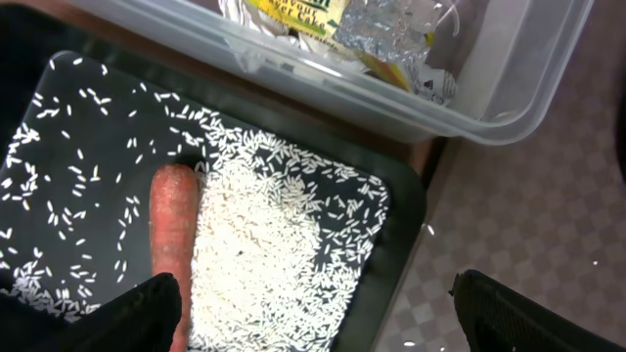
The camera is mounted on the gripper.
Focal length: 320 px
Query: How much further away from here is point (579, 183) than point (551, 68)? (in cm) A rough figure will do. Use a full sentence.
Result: Relative to the camera, point (579, 183) is deeper than point (551, 68) by 9 centimetres.
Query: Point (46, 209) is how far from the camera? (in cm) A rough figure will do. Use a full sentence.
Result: The z-distance from the camera to point (46, 209) is 21 centimetres.
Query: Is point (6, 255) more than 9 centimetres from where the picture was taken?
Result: Yes
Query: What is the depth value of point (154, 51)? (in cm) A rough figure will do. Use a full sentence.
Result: Relative to the camera, point (154, 51) sits at a depth of 21 centimetres.
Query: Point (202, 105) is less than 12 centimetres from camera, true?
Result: No
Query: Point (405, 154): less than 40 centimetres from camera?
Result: Yes
